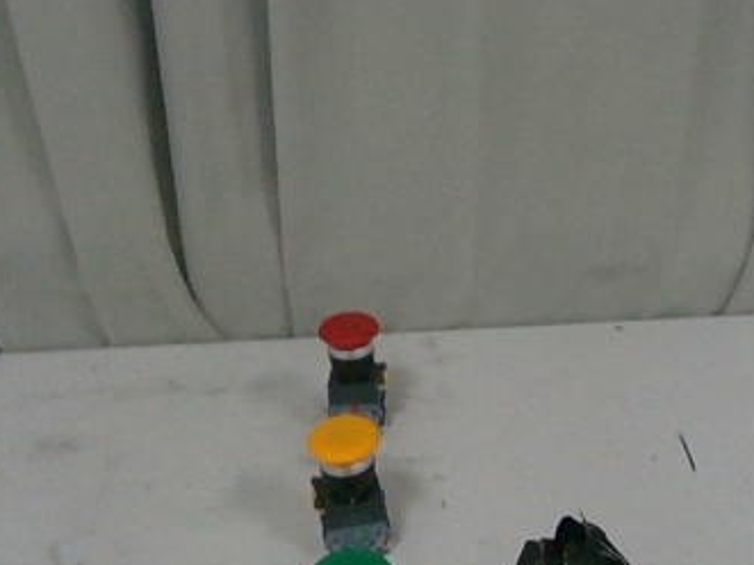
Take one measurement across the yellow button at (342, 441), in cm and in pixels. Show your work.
Real span ≈ 3.5 cm
Endpoints: (310, 441), (379, 441)
Span in pixels = 379 - 310 = 69 px
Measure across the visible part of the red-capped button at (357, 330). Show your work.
Real span ≈ 3.7 cm
Endpoints: (320, 330), (379, 330)
Span in pixels = 379 - 320 = 59 px
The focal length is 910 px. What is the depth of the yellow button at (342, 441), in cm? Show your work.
Distance = focal length × real span / span in pixels = 910 × 3.5 / 69 = 46.2 cm
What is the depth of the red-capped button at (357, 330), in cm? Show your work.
Distance = focal length × real span / span in pixels = 910 × 3.7 / 59 = 57.1 cm
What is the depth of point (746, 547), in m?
0.495
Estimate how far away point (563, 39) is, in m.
0.553
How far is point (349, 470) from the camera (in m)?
0.459
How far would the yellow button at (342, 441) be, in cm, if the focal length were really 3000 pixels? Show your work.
Distance = focal length × real span / span in pixels = 3000 × 3.5 / 69 = 152.2 cm
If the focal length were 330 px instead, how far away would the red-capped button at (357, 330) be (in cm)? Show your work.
Distance = focal length × real span / span in pixels = 330 × 3.7 / 59 = 20.7 cm
